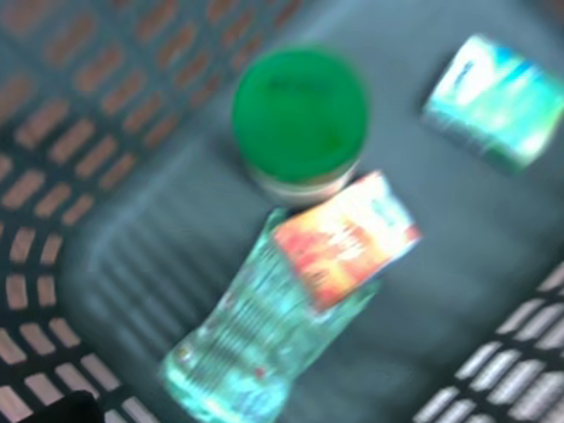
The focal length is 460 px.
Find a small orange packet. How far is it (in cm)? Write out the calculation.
Location: (344, 239)
Edge pixels: (326, 202), (373, 277)
Span in the image = √((373 − 326)² + (277 − 202)²) = 89 px
Physical span ≈ 5.1 cm
Depth = focal length × physical span ÷ span in the image = 460 × 5.1 ÷ 89 = 26.4 cm
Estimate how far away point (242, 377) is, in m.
0.27
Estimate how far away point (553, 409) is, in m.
0.19
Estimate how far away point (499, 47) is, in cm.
31.1
